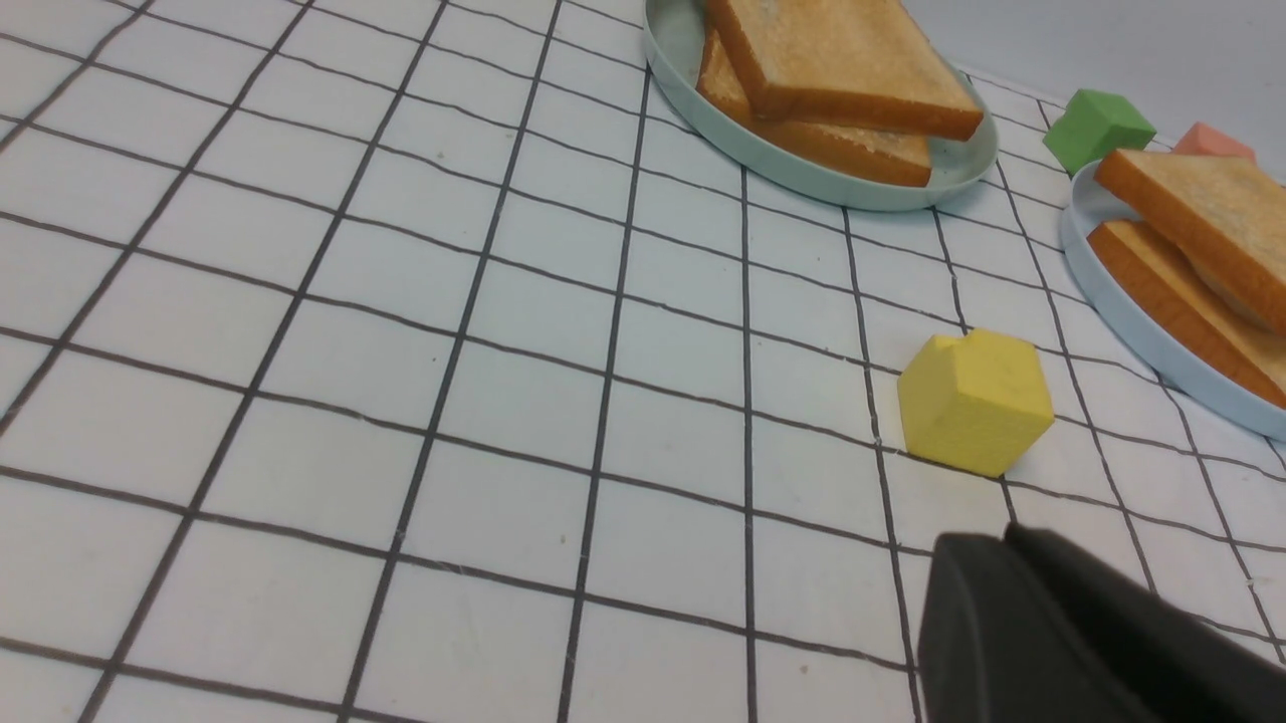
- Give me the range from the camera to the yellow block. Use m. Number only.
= 0.288
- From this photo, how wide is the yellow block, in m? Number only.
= 0.053
